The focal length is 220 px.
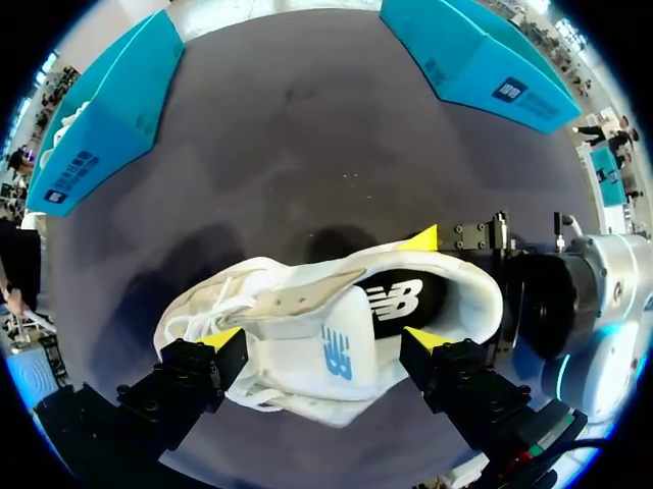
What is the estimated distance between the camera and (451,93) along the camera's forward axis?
7.98 inches

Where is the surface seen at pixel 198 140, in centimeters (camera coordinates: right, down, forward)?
(-15.7, -13.6, 20.9)

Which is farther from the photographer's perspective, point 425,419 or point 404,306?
point 425,419

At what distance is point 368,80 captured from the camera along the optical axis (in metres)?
0.220

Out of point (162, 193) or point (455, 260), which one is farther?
point (162, 193)

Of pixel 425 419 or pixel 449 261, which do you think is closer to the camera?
pixel 449 261

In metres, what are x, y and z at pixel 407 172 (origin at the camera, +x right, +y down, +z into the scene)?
(0.090, -0.084, 0.212)

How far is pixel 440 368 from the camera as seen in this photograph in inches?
2.65

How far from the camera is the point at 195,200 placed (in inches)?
8.07

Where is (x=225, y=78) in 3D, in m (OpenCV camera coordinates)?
(-0.144, -0.250, 0.216)

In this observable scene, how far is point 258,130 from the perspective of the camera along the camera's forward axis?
21.2 cm

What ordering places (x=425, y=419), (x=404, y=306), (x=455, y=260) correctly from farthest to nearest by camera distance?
(x=425, y=419) → (x=404, y=306) → (x=455, y=260)

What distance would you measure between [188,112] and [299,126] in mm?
172

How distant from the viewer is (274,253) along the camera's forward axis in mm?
204

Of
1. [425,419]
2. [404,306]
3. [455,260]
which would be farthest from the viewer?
[425,419]

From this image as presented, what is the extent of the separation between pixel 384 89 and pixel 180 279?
344 mm

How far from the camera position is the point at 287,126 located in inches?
8.37

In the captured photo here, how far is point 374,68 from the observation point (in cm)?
22.3

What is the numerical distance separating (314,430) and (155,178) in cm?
37.3

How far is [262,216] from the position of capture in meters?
0.206

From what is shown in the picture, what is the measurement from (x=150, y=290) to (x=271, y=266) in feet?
0.554

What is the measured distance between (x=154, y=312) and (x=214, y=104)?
0.280 m

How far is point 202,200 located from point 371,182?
0.599 feet
